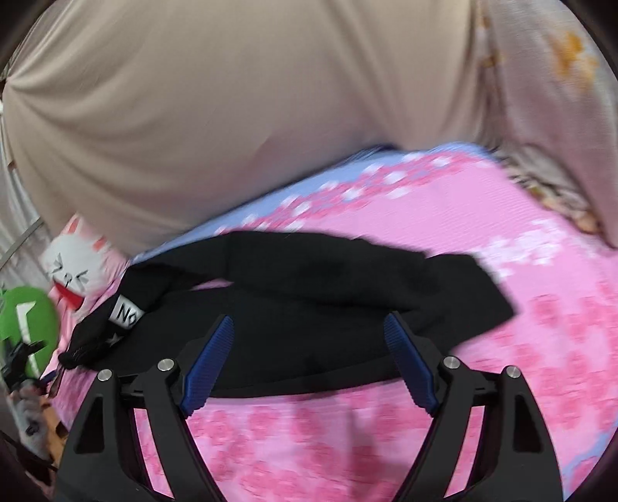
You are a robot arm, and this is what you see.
### Which is closer to where the photo was taken from, the spot at pixel 469,264 or the spot at pixel 404,445?
the spot at pixel 404,445

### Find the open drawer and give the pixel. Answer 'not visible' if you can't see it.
not visible

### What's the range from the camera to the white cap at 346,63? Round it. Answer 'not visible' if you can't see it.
not visible

### What depth does the camera see the spot at pixel 231,199 at? Round it.
60 centimeters

